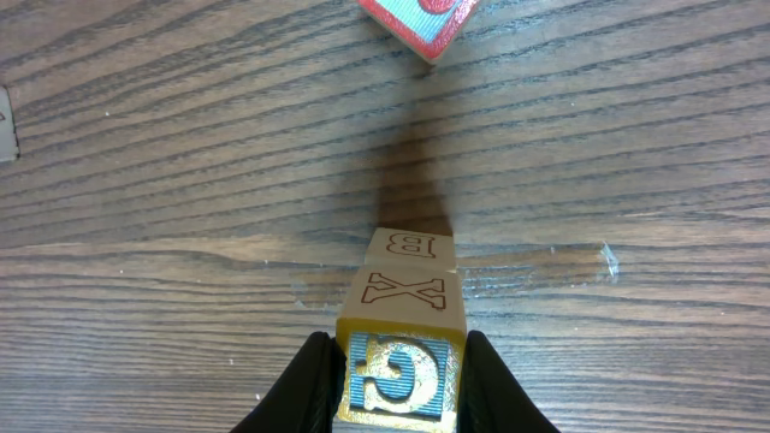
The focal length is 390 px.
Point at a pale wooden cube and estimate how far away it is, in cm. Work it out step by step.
Pixel: (400, 247)
Edges: (369, 245), (453, 253)
Size in pixels = sqrt((453 - 369)^2 + (253 - 245)^2) = 84 px
True size ≈ 2.9 cm
Distance from the camera = focal length * true size / size in pixels = 390 * 2.9 / 84 = 13.5 cm
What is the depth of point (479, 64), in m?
0.133
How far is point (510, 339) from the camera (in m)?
0.164
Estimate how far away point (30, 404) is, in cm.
21.3
